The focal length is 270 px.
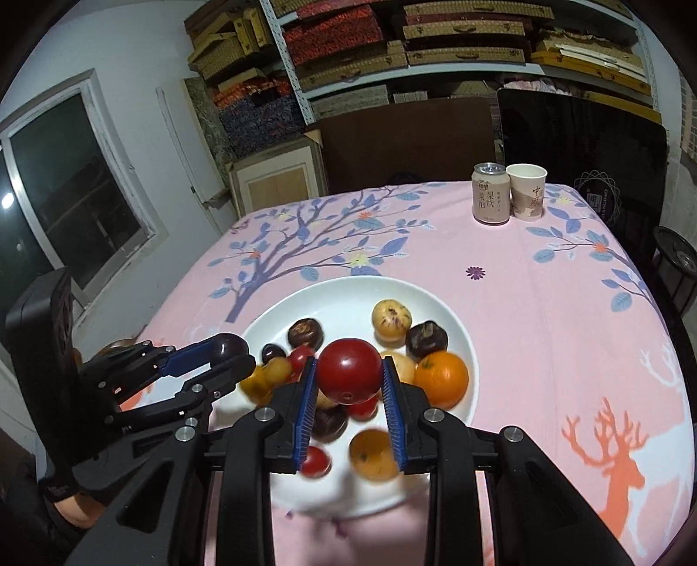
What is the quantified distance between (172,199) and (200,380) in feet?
4.887

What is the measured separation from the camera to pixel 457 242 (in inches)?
14.92

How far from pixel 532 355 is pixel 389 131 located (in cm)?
118.6

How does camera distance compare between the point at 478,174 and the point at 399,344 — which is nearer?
the point at 399,344

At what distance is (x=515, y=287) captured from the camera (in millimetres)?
286

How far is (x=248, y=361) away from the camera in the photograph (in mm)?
172

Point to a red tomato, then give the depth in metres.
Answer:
[349,377], 0.104 metres

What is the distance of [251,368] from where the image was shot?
17.4 cm

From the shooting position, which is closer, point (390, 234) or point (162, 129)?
point (390, 234)

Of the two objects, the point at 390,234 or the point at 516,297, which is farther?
the point at 390,234

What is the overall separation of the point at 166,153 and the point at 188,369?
4.988ft

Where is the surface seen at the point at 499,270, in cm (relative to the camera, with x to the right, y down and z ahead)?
(19.6, -3.5, 31.4)

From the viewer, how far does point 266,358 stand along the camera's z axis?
26.6cm

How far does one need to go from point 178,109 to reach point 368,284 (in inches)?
64.14

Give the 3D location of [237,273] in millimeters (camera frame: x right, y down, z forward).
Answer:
(-218, -45, 483)

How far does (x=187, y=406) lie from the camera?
0.117m

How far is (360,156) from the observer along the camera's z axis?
1.187m

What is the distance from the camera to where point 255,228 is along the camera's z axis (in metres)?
0.617
